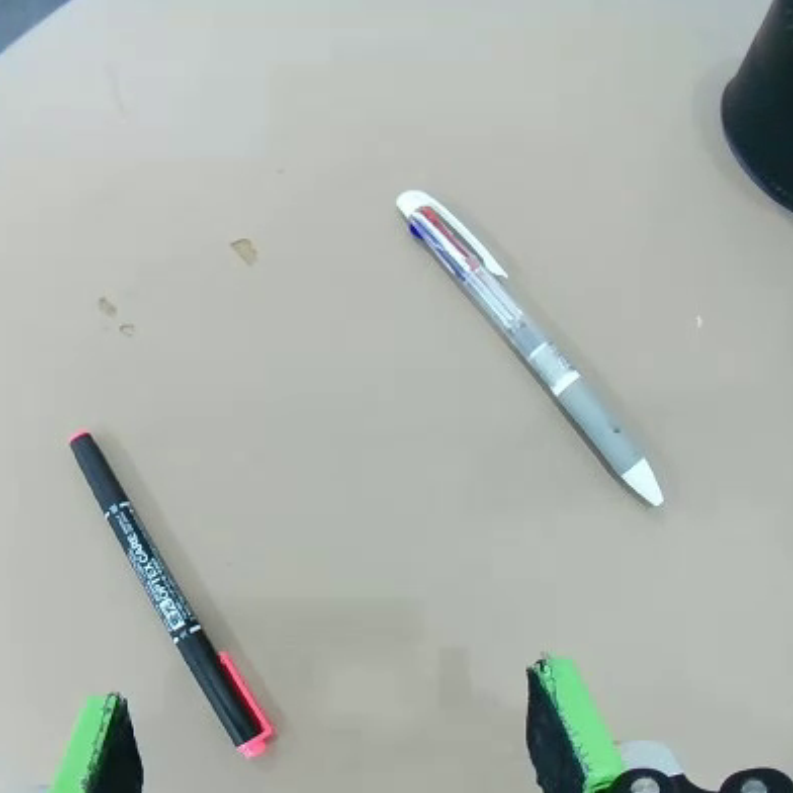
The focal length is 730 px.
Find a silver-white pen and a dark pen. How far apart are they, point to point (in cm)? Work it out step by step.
Silver-white pen: at (529, 344), depth ≈ 23.8 cm
Dark pen: at (164, 597), depth ≈ 24.8 cm
Offset in the image plane ≈ 15.2 cm
Depth offset = 24.8 − 23.8 = 1.0 cm
Total distance = √(offset in the image plane² + depth offset²) = √(15.2² + 1.0²) = 15.2 cm
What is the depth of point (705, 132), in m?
0.240
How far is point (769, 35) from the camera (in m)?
0.178
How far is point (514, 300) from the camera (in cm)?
24.7
